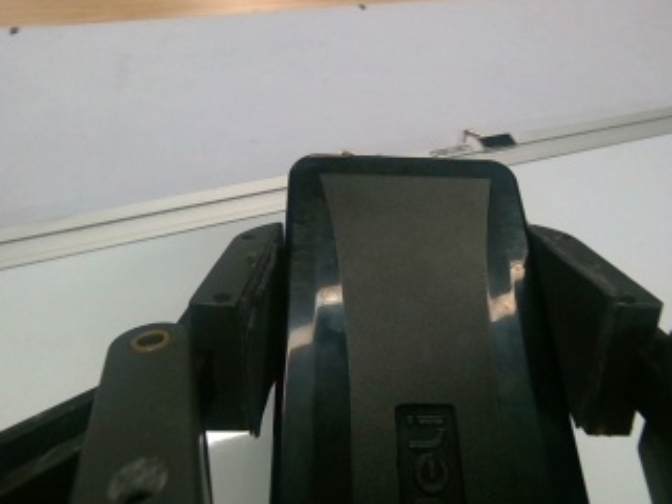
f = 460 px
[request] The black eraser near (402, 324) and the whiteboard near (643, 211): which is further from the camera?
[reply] The whiteboard
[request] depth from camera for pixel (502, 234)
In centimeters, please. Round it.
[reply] 8 centimeters
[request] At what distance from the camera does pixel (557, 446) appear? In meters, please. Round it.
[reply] 0.07 meters
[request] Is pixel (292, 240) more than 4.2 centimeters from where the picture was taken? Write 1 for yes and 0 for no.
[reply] 1
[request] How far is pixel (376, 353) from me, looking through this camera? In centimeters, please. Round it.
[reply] 7 centimeters
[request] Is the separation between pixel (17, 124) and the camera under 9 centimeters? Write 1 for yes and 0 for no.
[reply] 0
